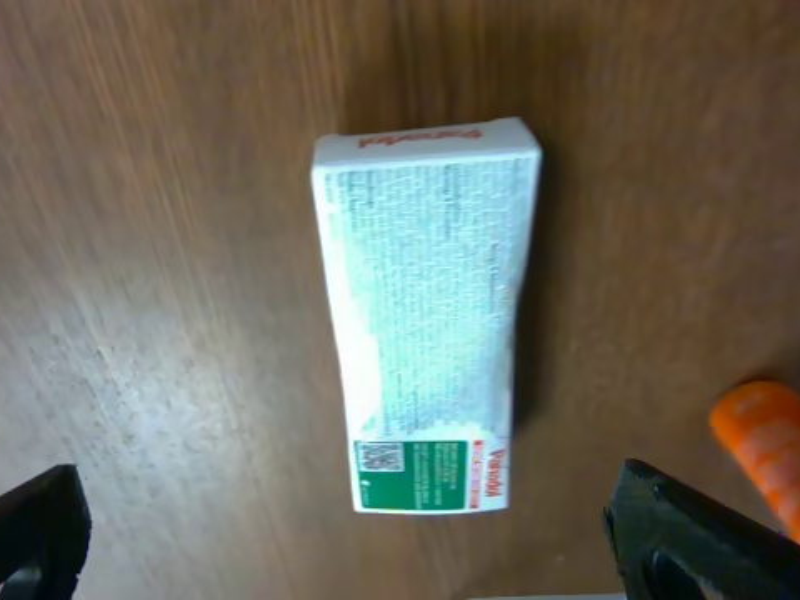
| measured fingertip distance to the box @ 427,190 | 6.7 centimeters. |
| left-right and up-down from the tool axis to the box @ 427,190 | Right 1.7 centimeters; up 4.1 centimeters. |
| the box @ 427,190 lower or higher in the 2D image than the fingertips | Higher. |
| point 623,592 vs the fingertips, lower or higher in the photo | Lower. |
